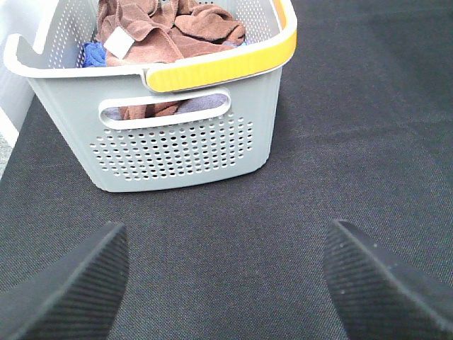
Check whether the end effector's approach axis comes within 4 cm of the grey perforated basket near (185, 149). no
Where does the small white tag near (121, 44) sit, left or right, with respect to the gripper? left
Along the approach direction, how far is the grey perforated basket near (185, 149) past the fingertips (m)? approx. 0.257 m
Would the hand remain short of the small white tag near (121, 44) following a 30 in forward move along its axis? no
